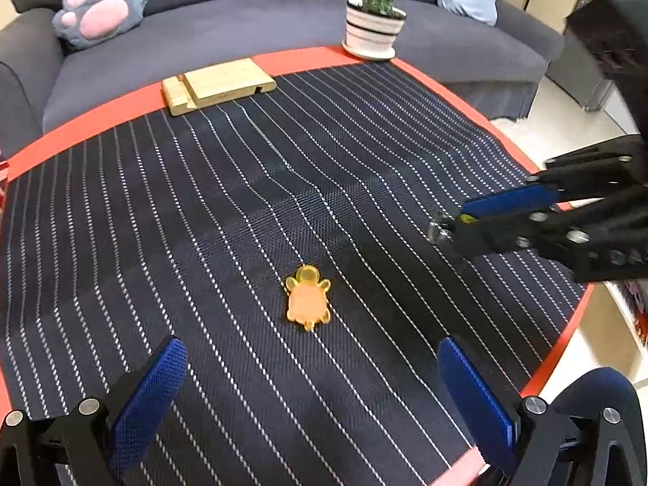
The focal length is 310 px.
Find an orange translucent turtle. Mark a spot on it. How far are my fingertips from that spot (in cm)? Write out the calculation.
Where the fingertips would meet: at (311, 335), depth ≈ 13.1 cm
Orange translucent turtle: at (307, 299), depth ≈ 19.2 cm
Ahead = object depth - fingertip depth = 19.2 - 13.1 = 6.1 cm
Right of the fingertips ≈ -0.3 cm
Down from the fingertips ≈ -0.7 cm
Total distance = sqrt(ahead^2 + right^2 + down^2) = sqrt(6.1^2 + (-0.3)^2 + (-0.7)^2) = 6.1 cm
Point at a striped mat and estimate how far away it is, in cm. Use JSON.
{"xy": [206, 215], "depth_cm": 22.5}
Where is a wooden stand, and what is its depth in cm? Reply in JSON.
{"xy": [218, 83], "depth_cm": 31.1}
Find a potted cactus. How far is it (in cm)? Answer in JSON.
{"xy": [374, 26], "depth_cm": 36.0}
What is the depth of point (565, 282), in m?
0.237
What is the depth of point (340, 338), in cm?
19.2
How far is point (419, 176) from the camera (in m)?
0.277
